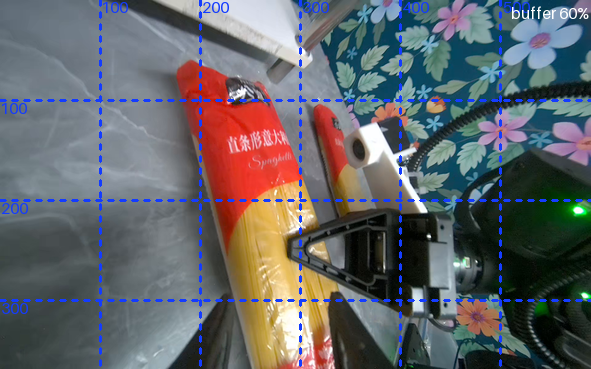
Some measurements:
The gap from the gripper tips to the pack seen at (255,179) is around 84 mm.
